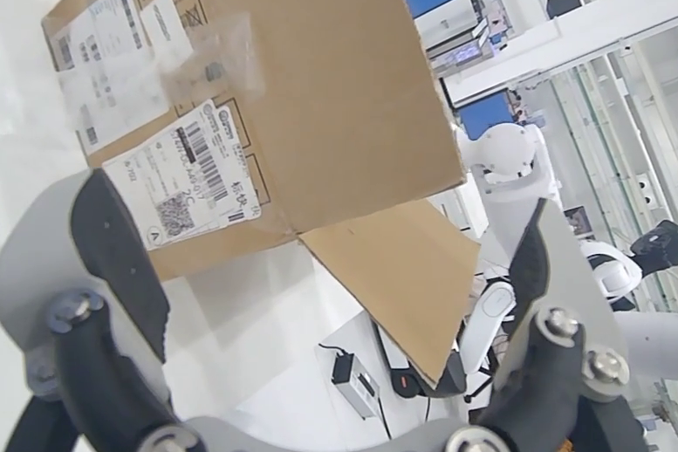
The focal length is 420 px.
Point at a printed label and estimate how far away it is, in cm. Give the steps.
Location: (184, 185)
Edge pixels: (164, 130), (197, 235)
Span in the image = sqrt((197 - 164)^2 + (235 - 130)^2) = 110 px
Real span: about 7.7 cm
Distance = focal length * real span / span in the image = 420 * 7.7 / 110 = 29.4 cm
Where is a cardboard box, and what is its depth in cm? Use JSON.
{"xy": [254, 25], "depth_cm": 25.0}
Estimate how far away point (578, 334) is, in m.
0.077
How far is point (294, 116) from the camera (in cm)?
24.7
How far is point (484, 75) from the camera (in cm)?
610.7
